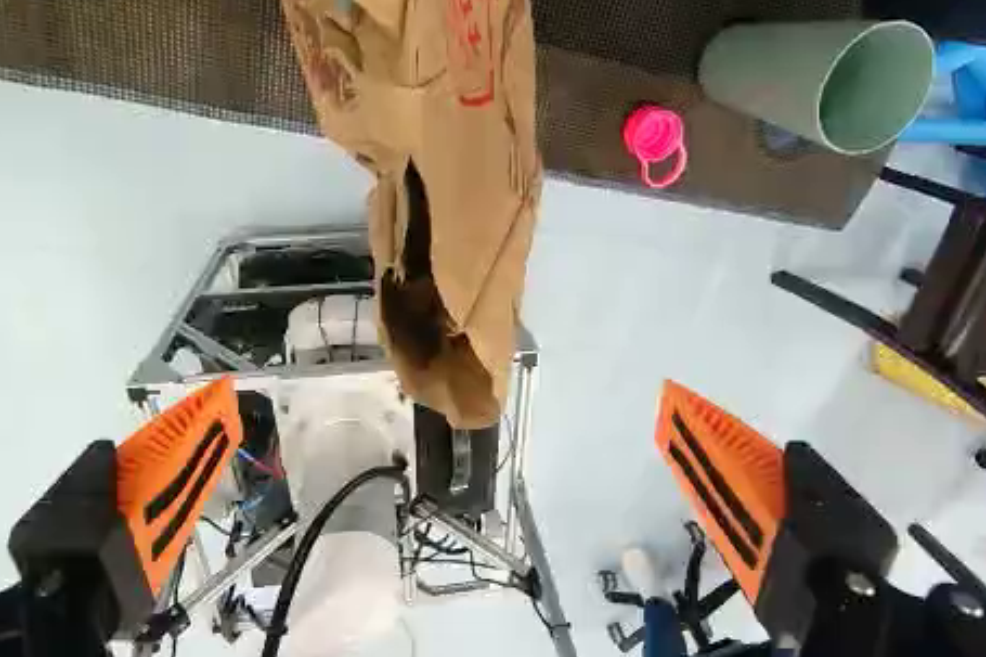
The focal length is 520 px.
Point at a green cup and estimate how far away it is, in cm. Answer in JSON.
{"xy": [811, 85], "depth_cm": 35.9}
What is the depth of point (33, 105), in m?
0.989
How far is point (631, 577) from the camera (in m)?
1.935
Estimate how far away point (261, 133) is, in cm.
108.0
